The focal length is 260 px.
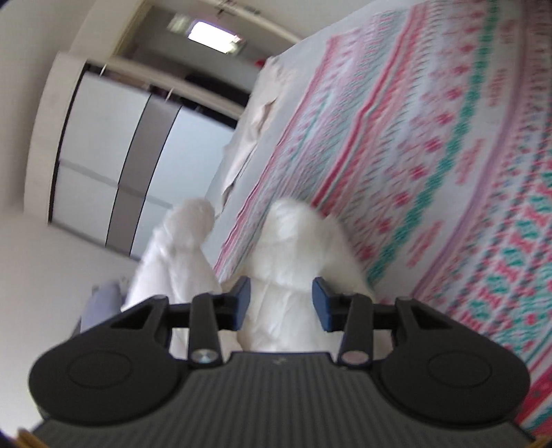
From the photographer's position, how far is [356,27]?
14.80 inches

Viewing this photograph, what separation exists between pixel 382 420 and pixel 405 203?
0.616ft

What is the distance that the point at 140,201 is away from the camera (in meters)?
2.124

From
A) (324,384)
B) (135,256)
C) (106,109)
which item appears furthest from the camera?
(135,256)

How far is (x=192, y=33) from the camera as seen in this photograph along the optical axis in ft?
9.515

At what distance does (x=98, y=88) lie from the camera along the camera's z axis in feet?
5.098

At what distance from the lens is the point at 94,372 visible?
0.040 m

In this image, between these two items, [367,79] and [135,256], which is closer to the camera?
[367,79]

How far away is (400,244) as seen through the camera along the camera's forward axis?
0.184 metres

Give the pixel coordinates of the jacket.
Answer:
[293,248]

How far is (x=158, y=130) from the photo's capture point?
1877mm

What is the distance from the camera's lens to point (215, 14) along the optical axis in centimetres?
154.9

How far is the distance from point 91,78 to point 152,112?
719mm

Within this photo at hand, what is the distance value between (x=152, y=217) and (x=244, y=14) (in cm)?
196.5

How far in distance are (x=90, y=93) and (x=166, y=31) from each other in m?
2.067

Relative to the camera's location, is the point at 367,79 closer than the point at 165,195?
Yes

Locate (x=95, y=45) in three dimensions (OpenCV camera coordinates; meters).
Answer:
(-1.932, -1.849, 1.633)

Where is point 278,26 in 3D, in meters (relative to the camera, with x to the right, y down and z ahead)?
(-0.015, -1.503, 1.539)
